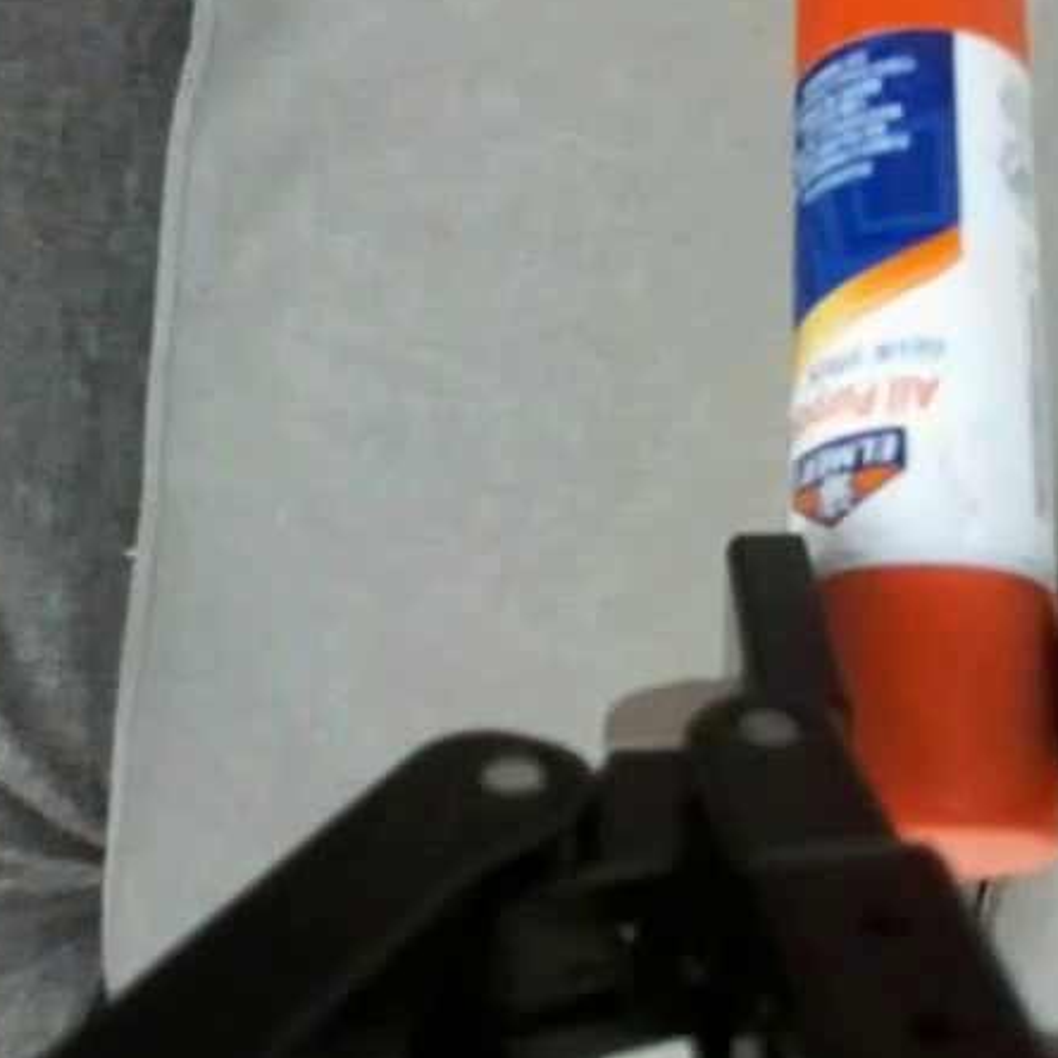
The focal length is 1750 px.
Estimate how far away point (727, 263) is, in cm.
46.9
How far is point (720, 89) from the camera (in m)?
0.447
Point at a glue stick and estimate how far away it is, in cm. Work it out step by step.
Position in the image: (928, 515)
Opposite edges: (792, 402), (1037, 387)
Apparent span = sqrt((1037 - 792)**2 + (402 - 387)**2) = 245 px
Physical span ~ 2.4 cm
Distance from the camera = focal length * physical span / apparent span = 1750 * 2.4 / 245 = 17.1 cm
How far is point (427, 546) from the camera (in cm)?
49.8
